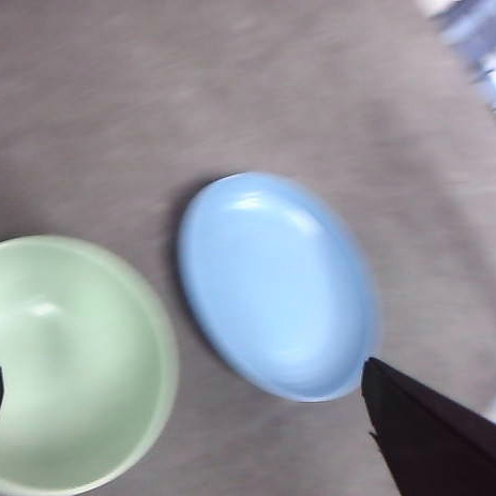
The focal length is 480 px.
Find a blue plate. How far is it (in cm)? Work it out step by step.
Position in the image: (275, 283)
Edges: (224, 177), (330, 398)
Size in pixels = √((330 − 224)² + (398 − 177)²) = 245 px
True size ≈ 20.2 cm
Distance = focal length × true size / size in pixels = 480 × 20.2 / 245 = 39.6 cm
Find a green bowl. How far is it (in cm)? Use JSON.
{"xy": [43, 365], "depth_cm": 30.9}
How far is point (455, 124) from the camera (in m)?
0.762
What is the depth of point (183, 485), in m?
0.326
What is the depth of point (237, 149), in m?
0.484
